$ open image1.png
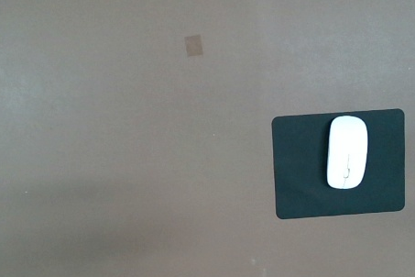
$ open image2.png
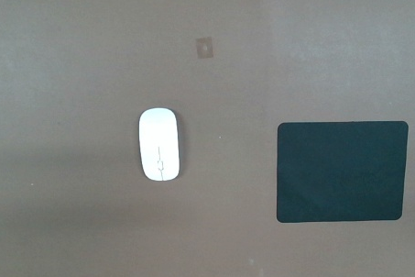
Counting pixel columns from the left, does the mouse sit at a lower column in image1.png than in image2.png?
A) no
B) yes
A
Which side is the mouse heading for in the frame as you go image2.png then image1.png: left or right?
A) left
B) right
B
